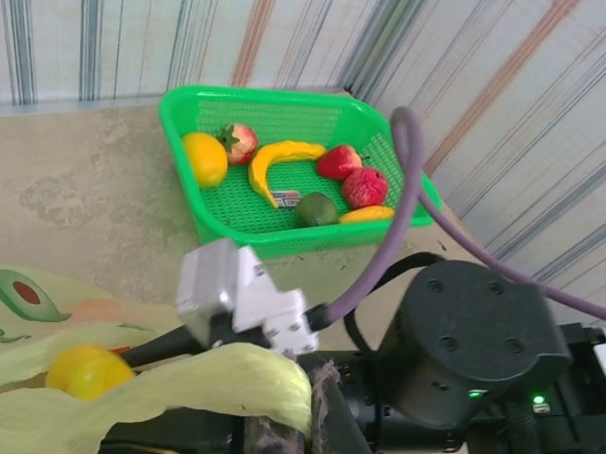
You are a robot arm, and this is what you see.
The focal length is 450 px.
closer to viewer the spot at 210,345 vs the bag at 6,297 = The spot at 210,345
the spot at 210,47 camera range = 0.731 m
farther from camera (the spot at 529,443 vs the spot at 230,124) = The spot at 230,124
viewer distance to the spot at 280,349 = 0.175 m
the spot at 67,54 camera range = 0.606 m
